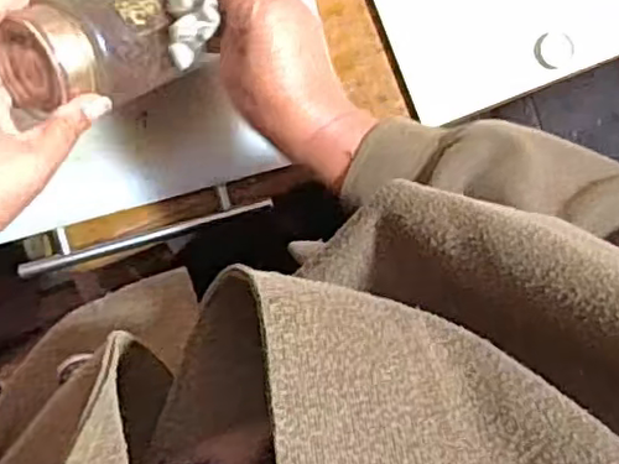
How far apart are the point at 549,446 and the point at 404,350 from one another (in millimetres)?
52

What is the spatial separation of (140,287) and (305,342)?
19.4 centimetres

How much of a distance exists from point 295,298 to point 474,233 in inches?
2.63

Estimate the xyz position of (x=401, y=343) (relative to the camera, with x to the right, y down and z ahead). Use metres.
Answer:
(0.030, 0.035, 0.249)

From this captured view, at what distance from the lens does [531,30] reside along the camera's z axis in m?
0.584

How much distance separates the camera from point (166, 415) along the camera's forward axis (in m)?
0.278

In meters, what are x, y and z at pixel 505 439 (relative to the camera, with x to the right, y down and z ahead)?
(0.059, 0.061, 0.230)

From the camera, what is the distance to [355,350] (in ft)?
0.793

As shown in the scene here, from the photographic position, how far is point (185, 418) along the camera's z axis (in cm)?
27.7

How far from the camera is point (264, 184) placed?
2.003 feet

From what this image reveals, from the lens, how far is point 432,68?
0.611m

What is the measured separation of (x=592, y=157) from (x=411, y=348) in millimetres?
229

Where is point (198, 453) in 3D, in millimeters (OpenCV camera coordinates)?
(-35, 72, 270)

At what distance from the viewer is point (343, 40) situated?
1.953 feet

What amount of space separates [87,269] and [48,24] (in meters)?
0.231

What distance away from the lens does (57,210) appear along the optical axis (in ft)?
2.028

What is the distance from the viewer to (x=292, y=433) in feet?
0.742
